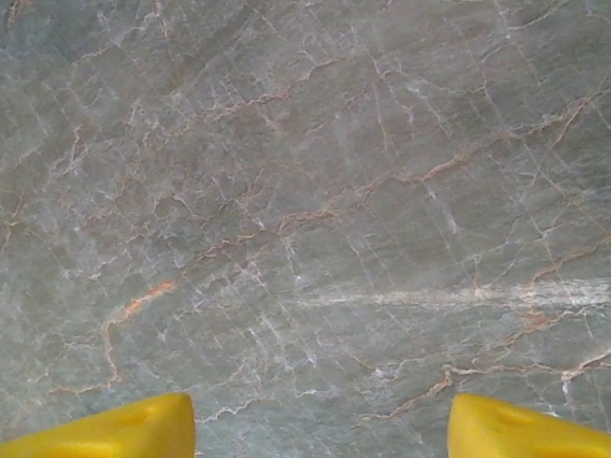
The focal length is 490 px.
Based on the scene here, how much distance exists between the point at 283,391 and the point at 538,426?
0.205 m

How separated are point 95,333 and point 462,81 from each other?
0.905ft

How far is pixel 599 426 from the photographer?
0.192 m

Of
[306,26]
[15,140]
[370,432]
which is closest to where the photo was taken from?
[306,26]

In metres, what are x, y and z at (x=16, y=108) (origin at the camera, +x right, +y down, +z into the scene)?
(-0.163, -0.068, 0.279)

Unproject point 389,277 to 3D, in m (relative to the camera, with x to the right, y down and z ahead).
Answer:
(0.037, 0.021, 0.211)

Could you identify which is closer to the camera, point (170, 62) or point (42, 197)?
point (170, 62)

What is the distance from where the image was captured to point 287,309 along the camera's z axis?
0.797ft

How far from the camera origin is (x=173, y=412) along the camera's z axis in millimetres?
82

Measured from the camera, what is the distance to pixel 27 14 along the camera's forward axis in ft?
0.818

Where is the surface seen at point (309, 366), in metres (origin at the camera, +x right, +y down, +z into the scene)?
(0.002, 0.071, 0.250)

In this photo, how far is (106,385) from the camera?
33.9 centimetres

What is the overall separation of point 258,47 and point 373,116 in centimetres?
5.6

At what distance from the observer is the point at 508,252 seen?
0.605 feet

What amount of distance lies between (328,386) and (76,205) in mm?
177

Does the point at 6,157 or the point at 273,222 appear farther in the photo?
the point at 6,157

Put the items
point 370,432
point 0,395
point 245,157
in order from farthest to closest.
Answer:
point 0,395, point 370,432, point 245,157

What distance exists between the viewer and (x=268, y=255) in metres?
0.236

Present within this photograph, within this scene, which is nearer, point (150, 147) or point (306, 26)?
point (306, 26)

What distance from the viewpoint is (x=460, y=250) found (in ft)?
0.632

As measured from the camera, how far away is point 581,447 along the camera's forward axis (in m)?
0.069

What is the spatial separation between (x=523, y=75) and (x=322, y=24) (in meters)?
0.076

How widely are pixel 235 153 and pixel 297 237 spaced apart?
0.048 meters
